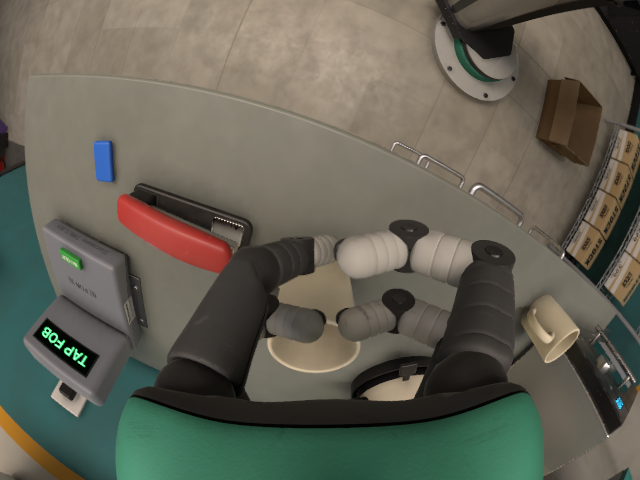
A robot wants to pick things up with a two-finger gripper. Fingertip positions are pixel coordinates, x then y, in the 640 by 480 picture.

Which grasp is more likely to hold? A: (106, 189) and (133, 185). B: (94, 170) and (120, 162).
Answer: B

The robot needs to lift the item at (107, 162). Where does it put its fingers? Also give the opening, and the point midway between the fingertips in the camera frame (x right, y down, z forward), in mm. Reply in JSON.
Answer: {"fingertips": [[97, 134], [116, 186]], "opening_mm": 68, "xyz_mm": [-249, -93, 203]}

